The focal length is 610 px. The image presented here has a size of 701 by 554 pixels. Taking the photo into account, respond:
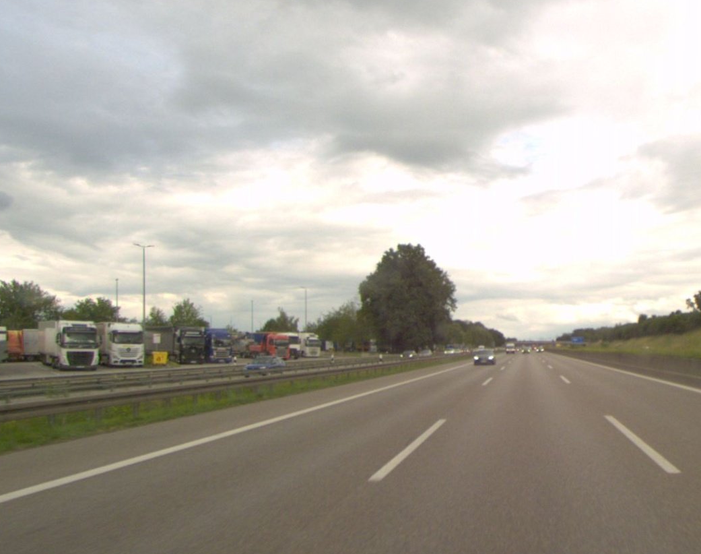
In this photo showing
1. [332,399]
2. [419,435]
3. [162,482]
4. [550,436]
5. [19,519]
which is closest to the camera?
[19,519]

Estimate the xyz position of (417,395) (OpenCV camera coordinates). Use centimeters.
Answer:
(246, 410, 2132)

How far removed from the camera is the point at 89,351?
2135 inches

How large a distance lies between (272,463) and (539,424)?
18.0ft

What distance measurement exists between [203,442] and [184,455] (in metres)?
1.45

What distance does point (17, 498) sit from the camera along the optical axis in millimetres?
8511

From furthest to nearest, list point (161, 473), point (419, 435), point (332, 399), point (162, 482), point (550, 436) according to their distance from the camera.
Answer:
point (332, 399)
point (419, 435)
point (550, 436)
point (161, 473)
point (162, 482)

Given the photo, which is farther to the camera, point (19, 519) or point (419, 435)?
point (419, 435)

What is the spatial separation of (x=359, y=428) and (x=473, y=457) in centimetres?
459

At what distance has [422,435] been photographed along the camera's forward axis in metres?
11.6

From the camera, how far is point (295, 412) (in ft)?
56.6

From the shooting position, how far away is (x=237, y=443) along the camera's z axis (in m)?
11.9

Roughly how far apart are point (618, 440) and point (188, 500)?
21.4 feet

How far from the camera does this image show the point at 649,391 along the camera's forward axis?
59.7 ft

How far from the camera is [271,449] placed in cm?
1095

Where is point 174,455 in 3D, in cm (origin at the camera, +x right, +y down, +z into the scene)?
(-273, 299, 1100)

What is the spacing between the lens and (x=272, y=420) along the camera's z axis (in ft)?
51.4

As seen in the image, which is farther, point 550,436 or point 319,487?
point 550,436

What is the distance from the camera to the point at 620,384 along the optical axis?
22.0 m

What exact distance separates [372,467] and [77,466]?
4742mm

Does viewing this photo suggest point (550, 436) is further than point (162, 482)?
Yes

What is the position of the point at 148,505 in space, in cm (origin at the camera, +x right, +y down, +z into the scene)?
(-213, 257, 748)

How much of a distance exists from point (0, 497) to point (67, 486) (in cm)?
67
